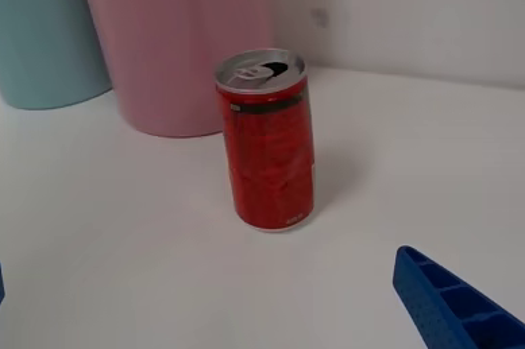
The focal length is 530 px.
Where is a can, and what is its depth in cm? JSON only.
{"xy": [265, 107], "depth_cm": 28.6}
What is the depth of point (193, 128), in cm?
44.0
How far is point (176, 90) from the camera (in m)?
0.425
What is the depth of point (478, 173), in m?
0.350
